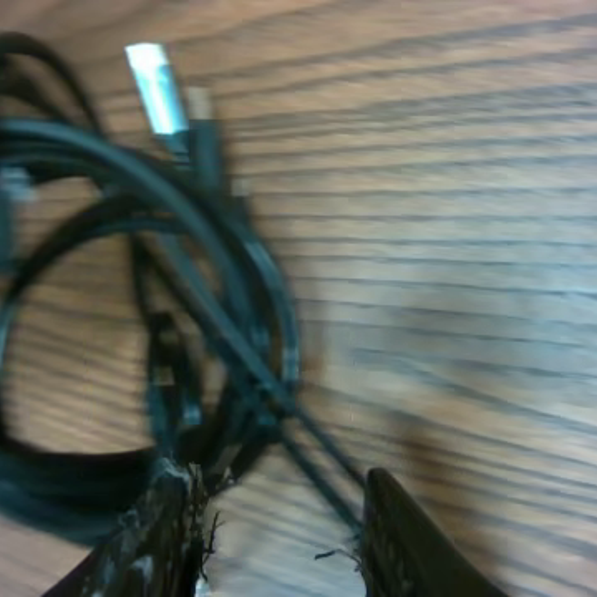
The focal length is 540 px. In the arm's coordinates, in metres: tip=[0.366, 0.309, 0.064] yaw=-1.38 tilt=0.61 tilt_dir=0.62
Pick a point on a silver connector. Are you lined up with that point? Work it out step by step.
Silver connector: at (146, 55)
Where the gripper would land if it went straight down: (356, 439)
Gap right in the image ≈ -0.068 m
Gap up in the image ≈ 0.124 m
Image right, in the arm's axes = (cos(yaw), sin(yaw)) = (cos(-1.38), sin(-1.38)) = (0.190, -0.982)
Image up, in the arm's axes = (-sin(yaw), cos(yaw)) = (0.982, 0.190)
Move = gap right × image right + gap up × image up = -0.068 × (0.190, -0.982) + 0.124 × (0.982, 0.190) = (0.109, 0.090) m
Goal = tip + move = (0.366, 0.309) + (0.109, 0.090) = (0.475, 0.399) m
Distance to move = √(0.109² + 0.090²) = 0.141 m
Lined up (within 0.02 m)? 0.141 ≥ 0.02, so no
